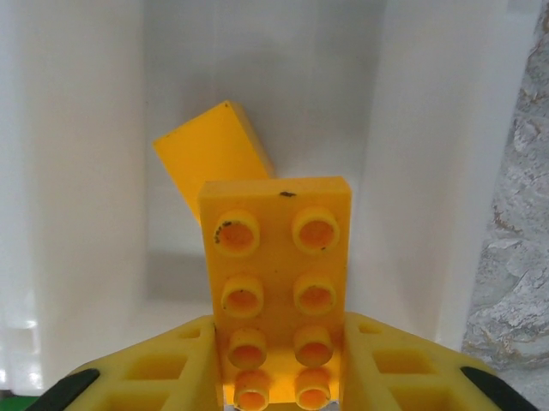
the point at [63, 33] depth from viewpoint: 8.3 cm
3D distance between the point at [526, 246] and the point at [277, 93]: 14.5 cm
the point at [526, 246] depth from viewpoint: 16.7 cm
the point at [324, 283] depth from viewpoint: 7.7 cm
the point at [276, 290] z distance from camera: 8.0 cm
the point at [367, 293] distance from lens: 14.0 cm
distance camera to the point at [277, 93]: 14.6 cm
